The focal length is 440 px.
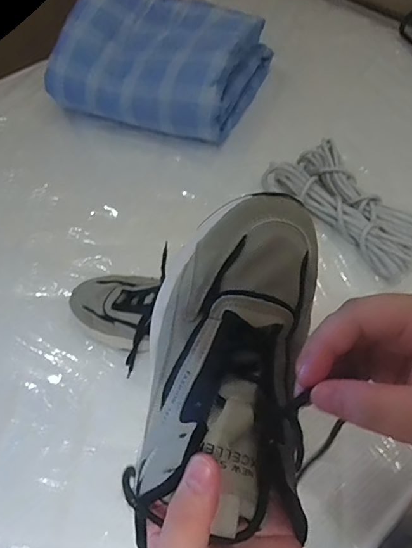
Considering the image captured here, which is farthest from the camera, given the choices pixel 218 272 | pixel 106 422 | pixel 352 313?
pixel 106 422

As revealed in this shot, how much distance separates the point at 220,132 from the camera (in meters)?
0.81

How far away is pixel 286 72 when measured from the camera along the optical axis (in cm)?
96.0

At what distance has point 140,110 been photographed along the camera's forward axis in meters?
0.79

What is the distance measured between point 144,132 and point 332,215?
0.40 m

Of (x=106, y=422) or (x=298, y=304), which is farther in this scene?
(x=106, y=422)

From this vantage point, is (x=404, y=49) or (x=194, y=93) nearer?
(x=194, y=93)

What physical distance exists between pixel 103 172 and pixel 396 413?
72.0 centimetres

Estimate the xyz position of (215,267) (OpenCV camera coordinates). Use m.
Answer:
(0.006, -0.004, 0.277)

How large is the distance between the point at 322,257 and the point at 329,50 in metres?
0.55

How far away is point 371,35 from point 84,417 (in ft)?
3.28

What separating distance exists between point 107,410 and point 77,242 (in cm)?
28.0

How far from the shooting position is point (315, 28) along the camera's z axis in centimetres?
101.9

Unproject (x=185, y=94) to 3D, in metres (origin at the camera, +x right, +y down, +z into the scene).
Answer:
(-0.035, -0.307, 0.745)

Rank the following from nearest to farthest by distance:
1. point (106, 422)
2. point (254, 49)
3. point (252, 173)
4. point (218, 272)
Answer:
point (218, 272) → point (106, 422) → point (252, 173) → point (254, 49)

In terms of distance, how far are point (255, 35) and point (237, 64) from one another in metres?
0.09

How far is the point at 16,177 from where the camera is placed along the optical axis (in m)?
0.79

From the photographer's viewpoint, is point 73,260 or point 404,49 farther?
point 404,49

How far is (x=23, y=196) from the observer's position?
0.78 meters

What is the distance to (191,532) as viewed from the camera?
8.00 inches

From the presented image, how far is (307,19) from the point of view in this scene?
105.2 cm

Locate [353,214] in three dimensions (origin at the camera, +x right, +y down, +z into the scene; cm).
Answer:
(23.0, -9.3, 69.1)

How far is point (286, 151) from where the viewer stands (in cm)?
78.2
